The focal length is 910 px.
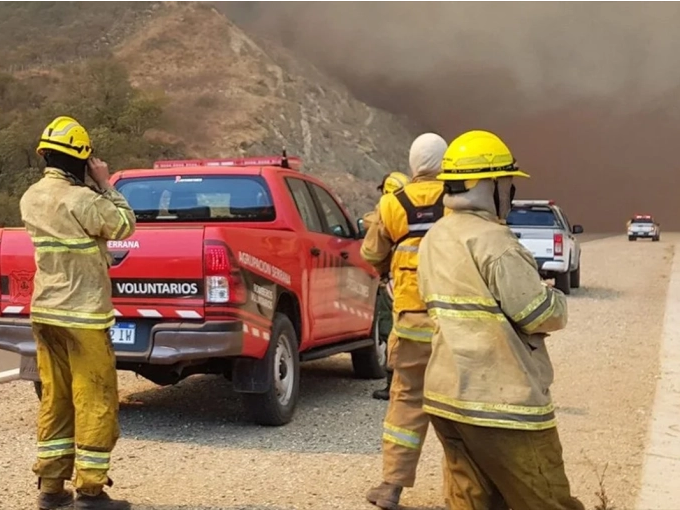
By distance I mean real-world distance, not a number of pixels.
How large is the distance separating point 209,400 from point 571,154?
57.3 metres

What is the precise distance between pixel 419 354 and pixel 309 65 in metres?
60.4

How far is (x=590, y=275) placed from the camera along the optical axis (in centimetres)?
2249

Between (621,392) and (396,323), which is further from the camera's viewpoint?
(621,392)

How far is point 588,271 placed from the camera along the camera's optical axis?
23881 millimetres

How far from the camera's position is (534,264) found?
3066 millimetres

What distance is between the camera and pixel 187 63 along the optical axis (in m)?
58.9

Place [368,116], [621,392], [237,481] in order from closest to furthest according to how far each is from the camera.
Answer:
[237,481] → [621,392] → [368,116]

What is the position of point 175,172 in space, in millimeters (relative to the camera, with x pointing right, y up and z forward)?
(-1321, 663, 7314)

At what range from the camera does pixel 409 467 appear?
458cm

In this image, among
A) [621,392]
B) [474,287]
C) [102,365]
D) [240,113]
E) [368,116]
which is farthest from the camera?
[368,116]

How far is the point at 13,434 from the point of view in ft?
20.7

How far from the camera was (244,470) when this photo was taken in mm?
5455

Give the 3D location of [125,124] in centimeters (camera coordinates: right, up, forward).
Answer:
(-1042, 634, 4426)

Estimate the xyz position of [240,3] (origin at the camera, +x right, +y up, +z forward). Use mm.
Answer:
(-8385, 21198, 76720)

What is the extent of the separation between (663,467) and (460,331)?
9.91ft

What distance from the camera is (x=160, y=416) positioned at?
6962mm

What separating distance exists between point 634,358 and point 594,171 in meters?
55.5

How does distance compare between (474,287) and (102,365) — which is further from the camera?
(102,365)

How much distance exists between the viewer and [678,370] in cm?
870

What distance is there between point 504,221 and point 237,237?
2891mm

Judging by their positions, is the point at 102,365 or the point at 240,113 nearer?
the point at 102,365

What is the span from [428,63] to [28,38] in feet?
104
